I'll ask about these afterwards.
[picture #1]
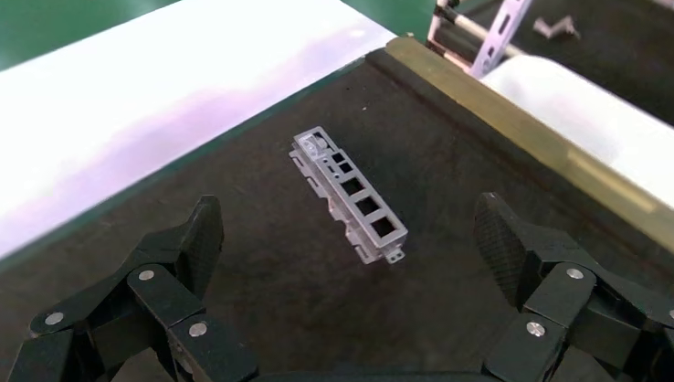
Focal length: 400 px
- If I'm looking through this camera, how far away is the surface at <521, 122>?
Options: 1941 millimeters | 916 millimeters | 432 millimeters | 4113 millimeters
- 432 millimeters
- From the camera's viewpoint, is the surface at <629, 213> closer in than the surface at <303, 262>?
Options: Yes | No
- No
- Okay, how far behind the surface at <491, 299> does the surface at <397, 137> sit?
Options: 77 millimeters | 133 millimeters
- 77 millimeters
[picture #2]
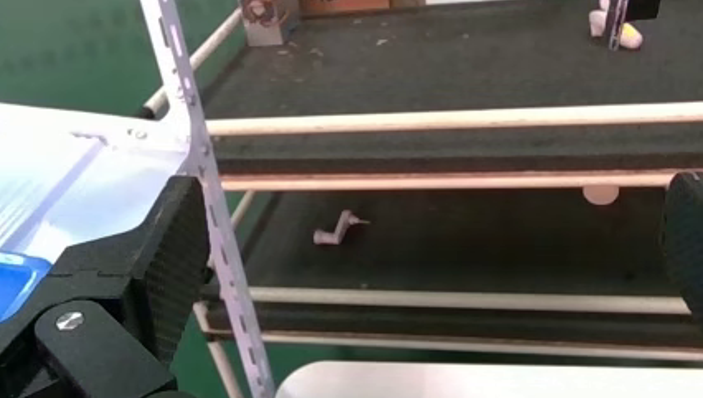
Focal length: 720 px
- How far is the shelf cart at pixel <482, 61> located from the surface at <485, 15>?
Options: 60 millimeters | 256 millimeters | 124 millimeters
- 256 millimeters
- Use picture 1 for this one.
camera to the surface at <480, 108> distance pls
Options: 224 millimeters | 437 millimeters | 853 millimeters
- 437 millimeters
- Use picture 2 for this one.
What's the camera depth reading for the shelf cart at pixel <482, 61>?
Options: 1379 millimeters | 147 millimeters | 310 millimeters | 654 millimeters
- 1379 millimeters
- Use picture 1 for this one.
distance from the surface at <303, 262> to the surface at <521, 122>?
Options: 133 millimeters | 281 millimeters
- 281 millimeters
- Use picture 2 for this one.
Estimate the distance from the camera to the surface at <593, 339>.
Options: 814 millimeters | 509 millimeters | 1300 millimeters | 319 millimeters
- 1300 millimeters
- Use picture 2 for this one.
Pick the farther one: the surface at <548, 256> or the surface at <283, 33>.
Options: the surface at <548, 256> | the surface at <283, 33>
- the surface at <283, 33>
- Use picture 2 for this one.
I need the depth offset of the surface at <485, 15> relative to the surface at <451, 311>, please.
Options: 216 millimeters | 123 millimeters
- 216 millimeters
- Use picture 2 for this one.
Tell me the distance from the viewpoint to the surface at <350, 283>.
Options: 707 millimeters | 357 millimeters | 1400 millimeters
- 1400 millimeters
